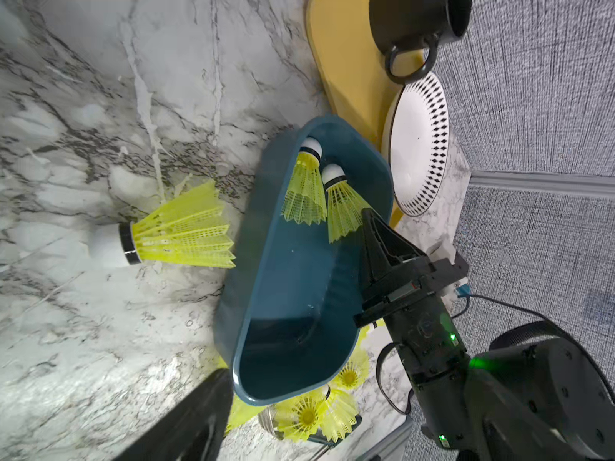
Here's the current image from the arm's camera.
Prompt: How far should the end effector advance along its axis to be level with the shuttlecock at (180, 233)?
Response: about 8.7 cm

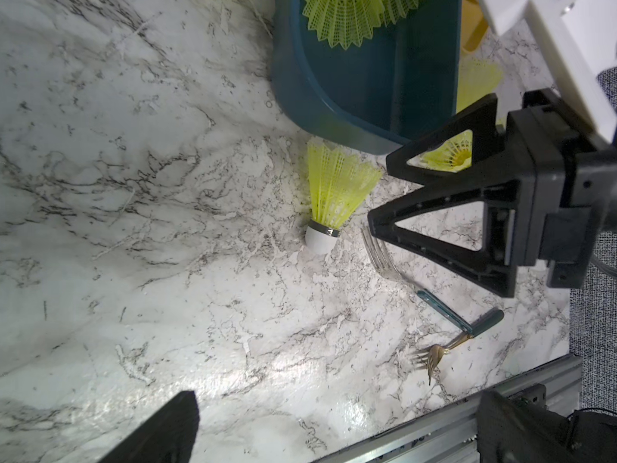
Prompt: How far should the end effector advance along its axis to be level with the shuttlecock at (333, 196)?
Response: about 14.8 cm

